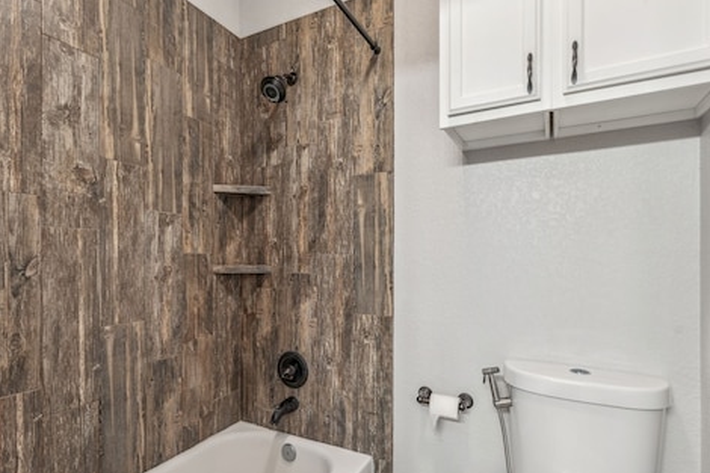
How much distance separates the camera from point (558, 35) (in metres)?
1.30

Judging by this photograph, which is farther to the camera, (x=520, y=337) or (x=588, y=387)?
(x=520, y=337)

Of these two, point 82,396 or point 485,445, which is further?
point 485,445

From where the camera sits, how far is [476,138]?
1629 mm

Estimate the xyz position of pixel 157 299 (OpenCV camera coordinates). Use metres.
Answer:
(-0.84, 0.27, 1.68)

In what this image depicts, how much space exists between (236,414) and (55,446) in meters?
0.94

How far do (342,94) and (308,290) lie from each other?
929 mm

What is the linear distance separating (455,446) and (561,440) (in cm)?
44

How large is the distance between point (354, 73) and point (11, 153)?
1.36 meters

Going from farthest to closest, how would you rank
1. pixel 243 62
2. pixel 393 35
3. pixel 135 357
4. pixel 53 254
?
pixel 243 62
pixel 393 35
pixel 135 357
pixel 53 254

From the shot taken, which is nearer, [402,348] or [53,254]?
[53,254]

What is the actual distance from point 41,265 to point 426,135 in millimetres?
1509

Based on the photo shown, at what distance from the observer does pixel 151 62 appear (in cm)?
171

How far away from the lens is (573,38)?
128cm

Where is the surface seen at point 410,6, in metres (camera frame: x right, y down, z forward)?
(0.22, -0.97, 1.84)

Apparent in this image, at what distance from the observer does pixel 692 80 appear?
1.17 metres

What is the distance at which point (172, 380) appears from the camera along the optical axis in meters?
1.72

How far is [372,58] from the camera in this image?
1895 mm

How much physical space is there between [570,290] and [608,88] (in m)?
0.68

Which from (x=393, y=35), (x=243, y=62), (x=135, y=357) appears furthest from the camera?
(x=243, y=62)

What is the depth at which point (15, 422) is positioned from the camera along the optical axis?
116cm

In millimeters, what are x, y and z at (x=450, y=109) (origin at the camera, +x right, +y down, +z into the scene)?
(315, -422, 1447)

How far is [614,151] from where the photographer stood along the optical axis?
1.50 meters
